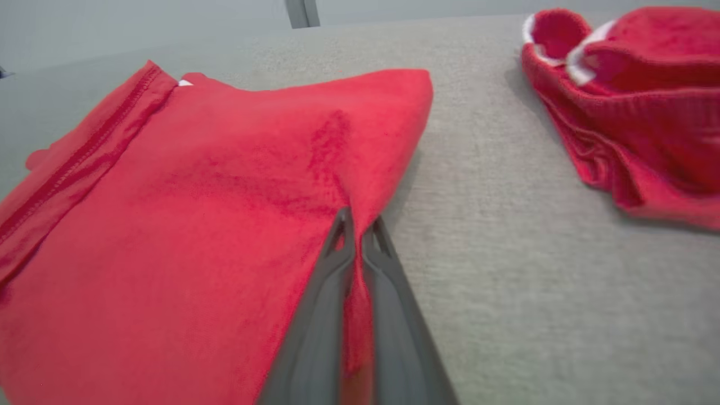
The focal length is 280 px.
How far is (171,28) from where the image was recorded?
2.036 ft

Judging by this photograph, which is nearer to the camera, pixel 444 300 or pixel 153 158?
pixel 444 300

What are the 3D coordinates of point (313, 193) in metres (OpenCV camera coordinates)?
(-0.021, -0.003, 0.123)

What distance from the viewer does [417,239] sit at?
0.400ft

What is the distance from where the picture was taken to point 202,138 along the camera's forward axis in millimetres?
150

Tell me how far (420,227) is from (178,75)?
0.261 metres

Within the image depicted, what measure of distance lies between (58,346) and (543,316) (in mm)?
188

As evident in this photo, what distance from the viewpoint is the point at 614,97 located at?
0.370 ft

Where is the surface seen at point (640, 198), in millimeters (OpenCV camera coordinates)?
(114, 0, 108)

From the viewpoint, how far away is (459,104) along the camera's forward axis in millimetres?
173

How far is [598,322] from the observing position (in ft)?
0.319

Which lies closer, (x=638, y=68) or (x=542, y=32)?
(x=638, y=68)

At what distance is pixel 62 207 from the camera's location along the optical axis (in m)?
0.148

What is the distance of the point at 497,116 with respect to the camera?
0.534ft

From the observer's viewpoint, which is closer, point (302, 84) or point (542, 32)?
point (542, 32)

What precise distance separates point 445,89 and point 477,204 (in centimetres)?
9.5

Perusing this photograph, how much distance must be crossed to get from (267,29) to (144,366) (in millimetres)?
662

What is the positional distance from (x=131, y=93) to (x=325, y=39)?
0.567ft

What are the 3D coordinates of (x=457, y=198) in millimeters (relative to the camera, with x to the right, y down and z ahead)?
(47, 0, 131)

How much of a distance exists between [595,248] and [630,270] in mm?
14

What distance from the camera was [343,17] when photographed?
1.817 feet

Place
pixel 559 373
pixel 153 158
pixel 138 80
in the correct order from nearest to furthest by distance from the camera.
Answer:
pixel 559 373, pixel 153 158, pixel 138 80

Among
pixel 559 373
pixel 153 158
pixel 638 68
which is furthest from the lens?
pixel 153 158
